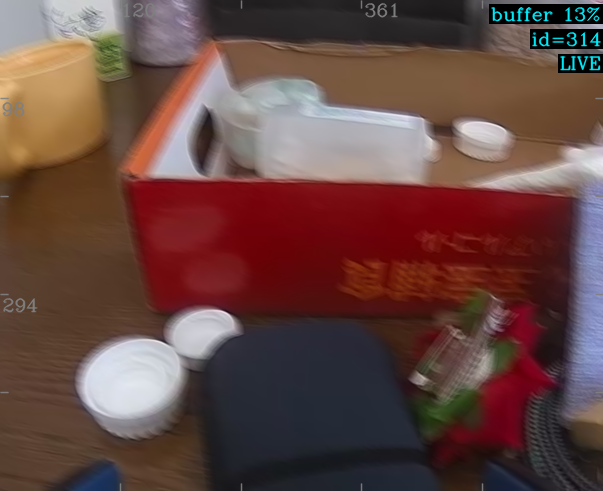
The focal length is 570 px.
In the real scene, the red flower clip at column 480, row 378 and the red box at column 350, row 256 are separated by 7.9 cm, point to point.
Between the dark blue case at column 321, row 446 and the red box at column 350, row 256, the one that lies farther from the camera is the red box.
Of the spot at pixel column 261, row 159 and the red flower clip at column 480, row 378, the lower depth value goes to the red flower clip at column 480, row 378.
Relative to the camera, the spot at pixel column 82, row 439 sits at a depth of 20.0 cm.
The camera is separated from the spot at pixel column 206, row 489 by 18.3 cm.
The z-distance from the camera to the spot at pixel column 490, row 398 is 17.3 cm.
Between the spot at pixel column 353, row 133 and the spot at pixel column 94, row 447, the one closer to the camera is the spot at pixel column 94, row 447.
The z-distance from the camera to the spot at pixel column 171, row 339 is 23.1 cm.
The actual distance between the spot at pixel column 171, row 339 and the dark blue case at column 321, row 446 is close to 9.2 cm.
